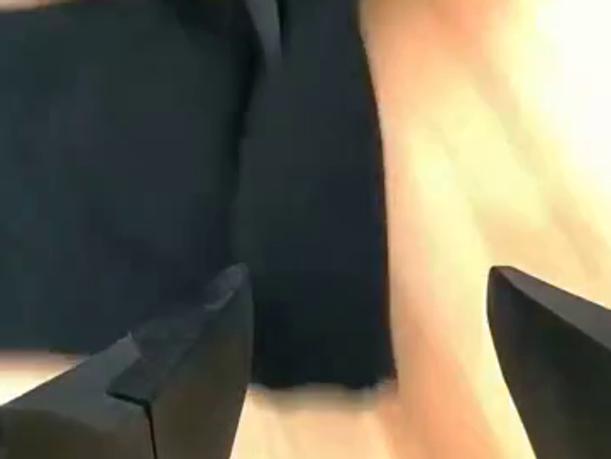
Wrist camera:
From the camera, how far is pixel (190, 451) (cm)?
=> 7.1 centimeters.
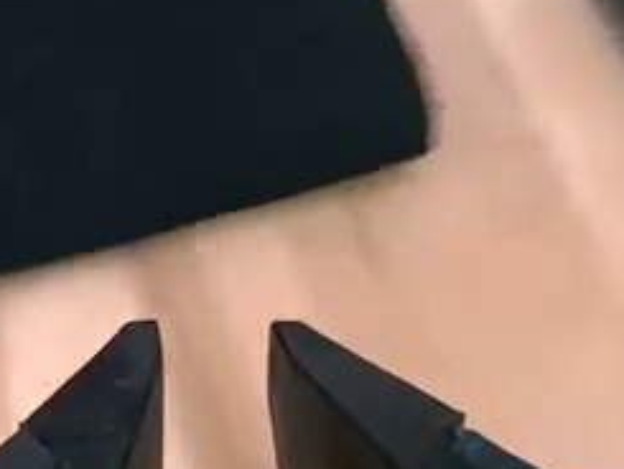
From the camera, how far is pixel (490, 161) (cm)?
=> 27.5 centimeters.
